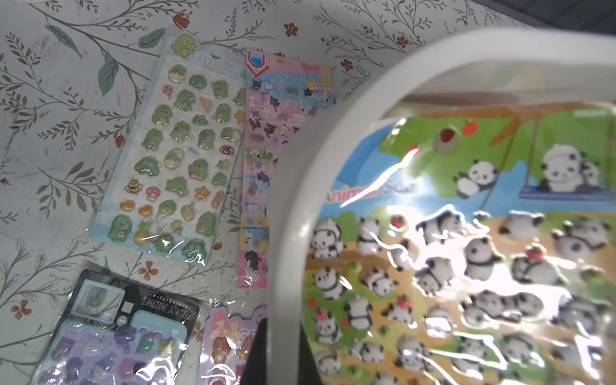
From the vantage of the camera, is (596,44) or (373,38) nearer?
(596,44)

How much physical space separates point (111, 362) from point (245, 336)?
0.10m

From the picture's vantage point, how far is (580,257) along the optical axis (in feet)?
0.41

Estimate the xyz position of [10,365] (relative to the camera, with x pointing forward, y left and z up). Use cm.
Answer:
(17.4, 20.8, -11.4)

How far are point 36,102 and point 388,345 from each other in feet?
1.00

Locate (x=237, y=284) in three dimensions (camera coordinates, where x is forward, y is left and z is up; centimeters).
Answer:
(23.5, 6.2, -7.4)

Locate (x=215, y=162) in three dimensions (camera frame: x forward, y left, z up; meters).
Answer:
(0.245, 0.087, 0.026)

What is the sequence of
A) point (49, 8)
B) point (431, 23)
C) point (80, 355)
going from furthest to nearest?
point (431, 23) > point (49, 8) > point (80, 355)

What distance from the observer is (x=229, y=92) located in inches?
10.25

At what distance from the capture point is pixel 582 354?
13.3 cm

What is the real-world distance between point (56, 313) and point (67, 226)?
0.06 meters

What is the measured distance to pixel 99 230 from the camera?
203 millimetres

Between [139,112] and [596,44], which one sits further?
[139,112]

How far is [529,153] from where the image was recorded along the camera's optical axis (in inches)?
4.60

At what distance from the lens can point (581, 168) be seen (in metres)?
0.11

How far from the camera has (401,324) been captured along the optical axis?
5.18 inches

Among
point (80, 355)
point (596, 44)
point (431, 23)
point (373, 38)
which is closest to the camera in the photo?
point (596, 44)

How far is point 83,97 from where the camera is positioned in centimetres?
21.4

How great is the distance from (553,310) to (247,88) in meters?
0.26

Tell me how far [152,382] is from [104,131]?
194 millimetres

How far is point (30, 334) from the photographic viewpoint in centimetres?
18.0

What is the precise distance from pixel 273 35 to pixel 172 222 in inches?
8.28
